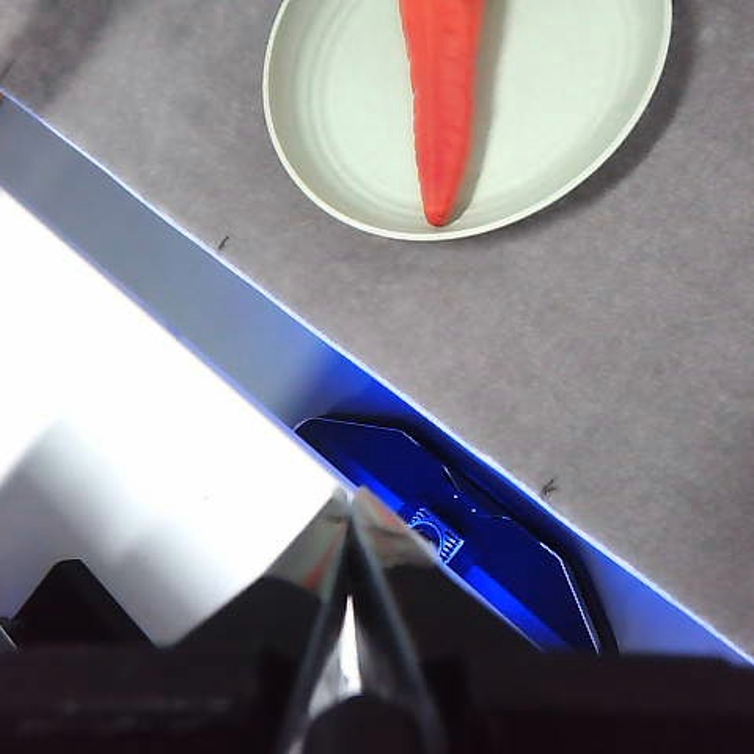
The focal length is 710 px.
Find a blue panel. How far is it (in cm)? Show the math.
Position in the image: (465, 527)
Edge pixels: (327, 418), (600, 640)
Size in the image = √((600 - 327)² + (640 - 418)²) = 352 px
Real size ≈ 47.6 cm
Distance from the camera = focal length × real size / size in the image = 710 × 47.6 / 352 = 96.0 cm
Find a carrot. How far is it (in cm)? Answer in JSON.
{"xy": [442, 110], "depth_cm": 34.0}
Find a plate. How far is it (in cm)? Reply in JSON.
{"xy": [560, 142], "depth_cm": 34.0}
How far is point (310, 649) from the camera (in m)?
0.083
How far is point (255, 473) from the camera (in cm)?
36.7
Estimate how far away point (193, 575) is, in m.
0.370
